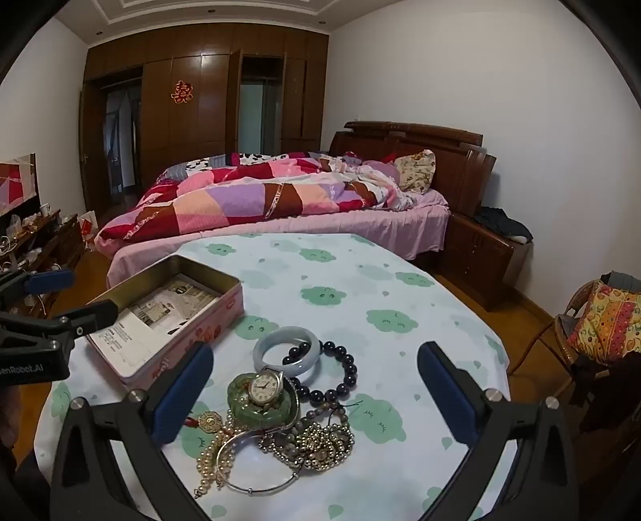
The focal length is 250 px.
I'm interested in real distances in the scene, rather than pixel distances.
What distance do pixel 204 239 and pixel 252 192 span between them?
1.934 feet

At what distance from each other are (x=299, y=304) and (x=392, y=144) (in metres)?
2.120

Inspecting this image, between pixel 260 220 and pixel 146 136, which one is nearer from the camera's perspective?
pixel 260 220

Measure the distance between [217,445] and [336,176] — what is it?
4.722 feet

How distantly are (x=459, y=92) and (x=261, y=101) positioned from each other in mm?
3138

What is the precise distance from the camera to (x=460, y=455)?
0.142 metres

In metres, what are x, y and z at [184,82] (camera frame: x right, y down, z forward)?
(-1.625, -2.410, 2.072)

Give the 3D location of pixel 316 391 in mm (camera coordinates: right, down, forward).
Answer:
(4, 112, 214)

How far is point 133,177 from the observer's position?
348.4cm

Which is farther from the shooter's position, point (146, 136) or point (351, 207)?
point (146, 136)

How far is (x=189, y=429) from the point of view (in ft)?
0.552

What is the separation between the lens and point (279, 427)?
16.7cm

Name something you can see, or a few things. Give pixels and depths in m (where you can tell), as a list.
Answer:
- gold pendant [209, 421]: 0.181 m
- open pink tin [172, 321]: 0.283 m
- dark bead bracelet [341, 373]
- silver bangle [257, 477]
- patchwork quilt [261, 200]: 1.004 m
- nightstand [489, 257]: 1.182 m

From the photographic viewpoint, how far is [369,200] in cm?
127.6

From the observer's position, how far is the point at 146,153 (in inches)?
92.01

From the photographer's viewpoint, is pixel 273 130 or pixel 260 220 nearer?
pixel 260 220

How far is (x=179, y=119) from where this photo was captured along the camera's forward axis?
7.647 feet

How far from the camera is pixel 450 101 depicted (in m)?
1.409
